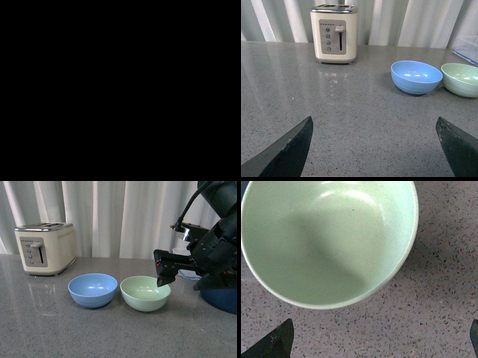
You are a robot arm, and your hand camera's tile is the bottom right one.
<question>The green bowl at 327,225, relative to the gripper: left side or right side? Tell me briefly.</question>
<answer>In this image, the green bowl at 327,225 sits on the gripper's left.</answer>
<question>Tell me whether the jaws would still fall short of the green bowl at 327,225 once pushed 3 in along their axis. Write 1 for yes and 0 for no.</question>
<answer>1</answer>
